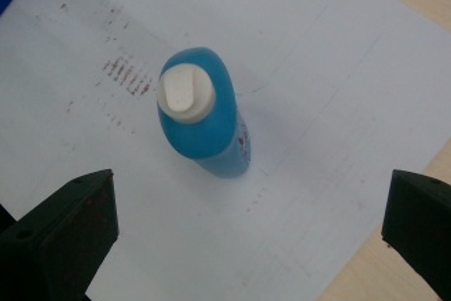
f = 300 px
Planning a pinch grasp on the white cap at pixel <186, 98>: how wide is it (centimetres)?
3.1 centimetres.

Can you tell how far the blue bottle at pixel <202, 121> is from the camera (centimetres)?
17.8 centimetres.

